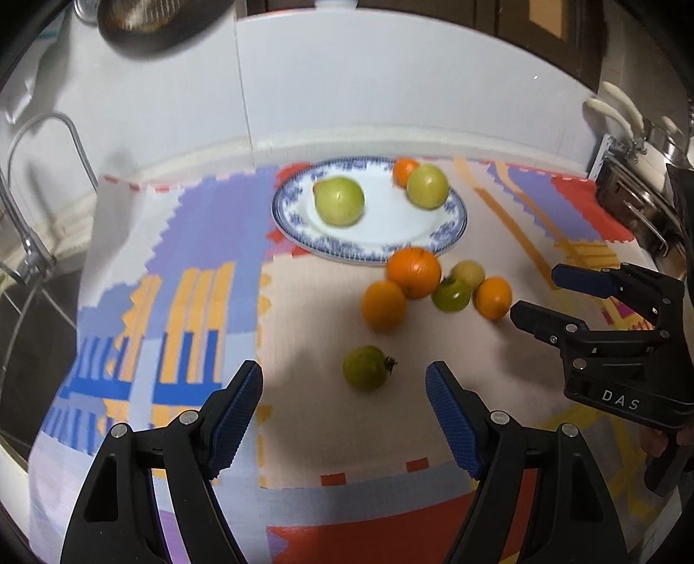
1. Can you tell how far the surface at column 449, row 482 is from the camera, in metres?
0.122 m.
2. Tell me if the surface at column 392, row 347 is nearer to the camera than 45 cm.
Yes.
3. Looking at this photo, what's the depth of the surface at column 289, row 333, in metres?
0.192 m.
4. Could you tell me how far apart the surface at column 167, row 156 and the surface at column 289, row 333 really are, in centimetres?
36.0 cm.
